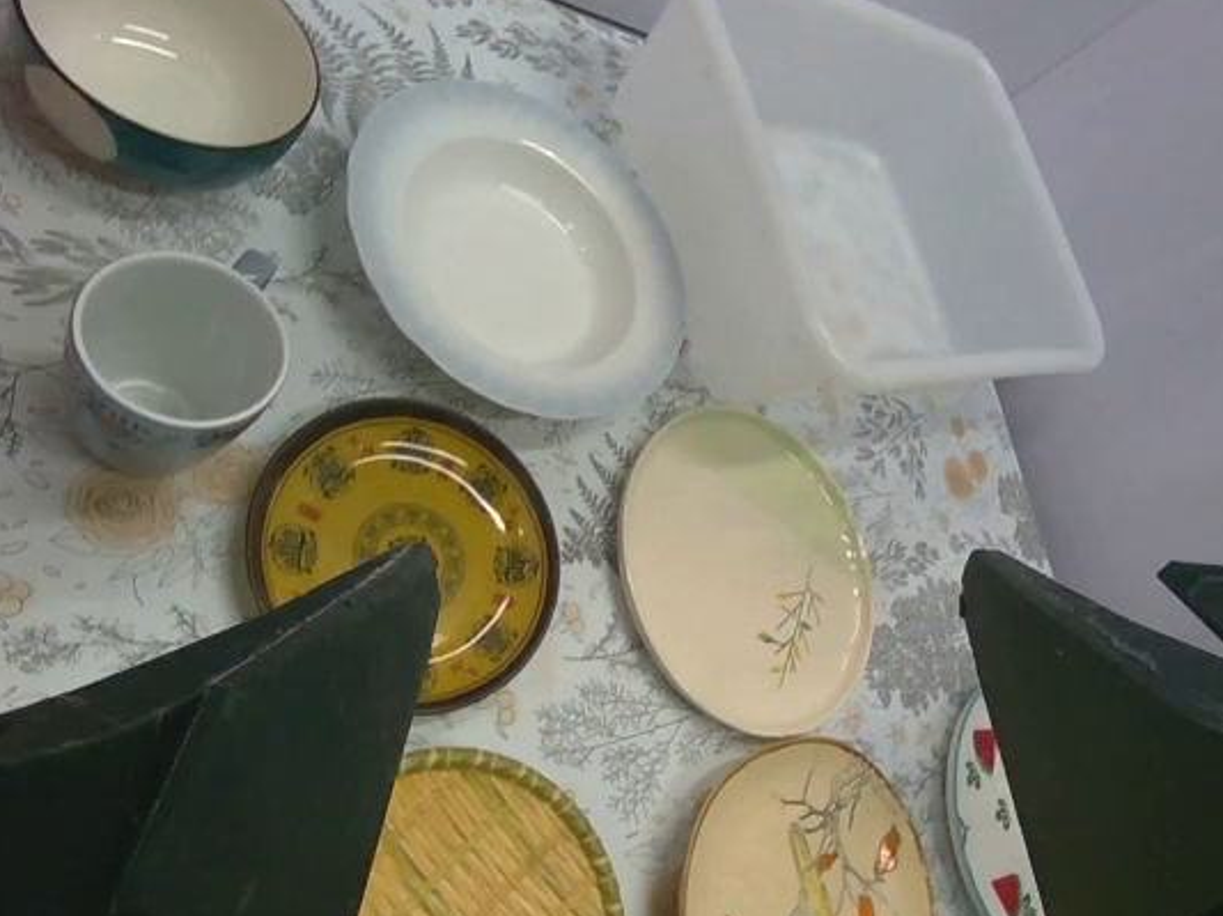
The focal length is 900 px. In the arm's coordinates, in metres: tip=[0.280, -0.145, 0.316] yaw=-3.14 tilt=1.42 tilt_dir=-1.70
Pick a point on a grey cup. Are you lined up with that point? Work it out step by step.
Grey cup: pixel (175, 352)
Where the gripper would land if it went straight down: (208, 776)
Error right in the image ≈ -0.061 m
Error up in the image ≈ 0.146 m
Image right, in the arm's axes = (cos(yaw), sin(yaw)) = (cos(-3.14), sin(-3.14)) = (-1.000, -0.002)
Image up, in the arm's axes = (-sin(yaw), cos(yaw)) = (0.002, -1.000)
Move = error right * image right + error up * image up = -0.061 * (-1.000, -0.002) + 0.146 * (0.002, -1.000) = (0.061, -0.146) m
Target = tip + move = (0.280, -0.145) + (0.061, -0.146) = (0.341, -0.291) m
Distance to move = sqrt(0.061^2 + (-0.146)^2) = 0.158 m
Lined up (within 0.02 m)? 0.158 >= 0.02, so no
